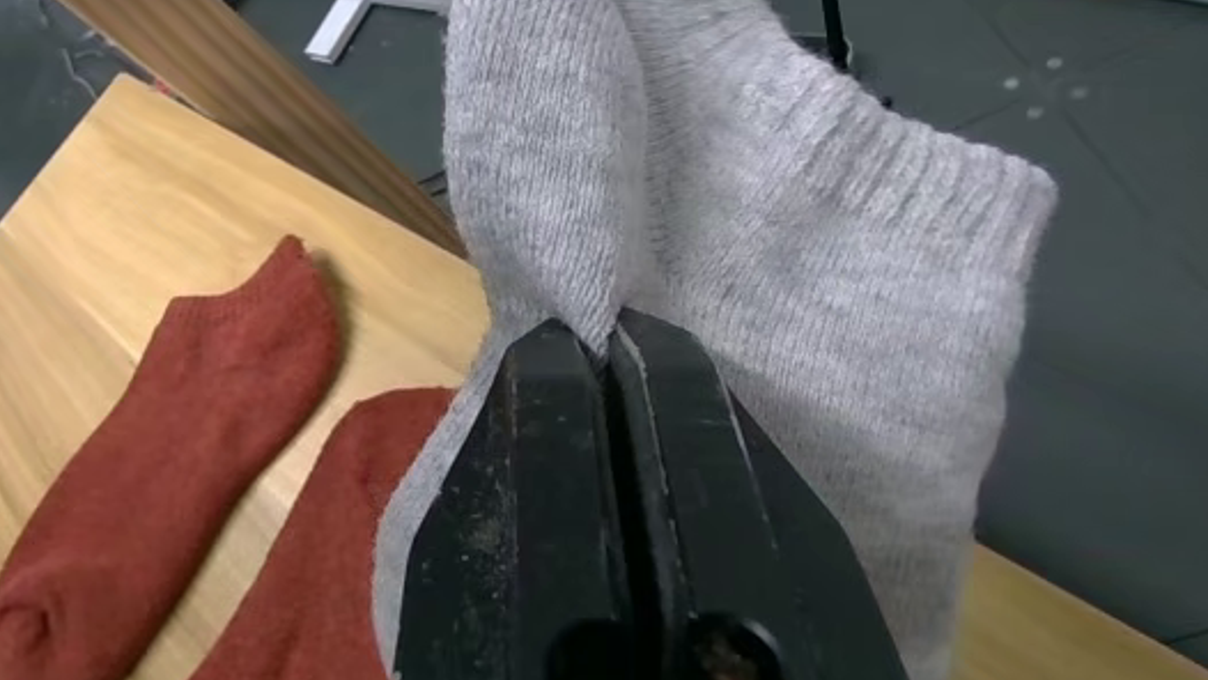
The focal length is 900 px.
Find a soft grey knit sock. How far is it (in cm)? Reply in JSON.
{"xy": [655, 157], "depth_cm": 11.6}
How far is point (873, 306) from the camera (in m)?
0.110
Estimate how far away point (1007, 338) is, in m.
0.106
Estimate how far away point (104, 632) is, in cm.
29.6
